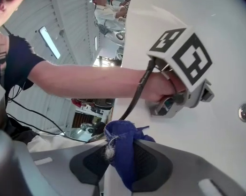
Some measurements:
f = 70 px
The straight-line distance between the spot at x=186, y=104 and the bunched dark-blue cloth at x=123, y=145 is 12.5 cm.
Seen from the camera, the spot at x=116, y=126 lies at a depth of 9.8 cm.
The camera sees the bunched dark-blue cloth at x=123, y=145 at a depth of 8.4 cm.
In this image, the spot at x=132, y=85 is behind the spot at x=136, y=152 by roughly 4.1 cm.
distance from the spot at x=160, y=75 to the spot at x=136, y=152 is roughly 12.9 cm
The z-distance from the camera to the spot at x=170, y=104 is 12.7 cm.
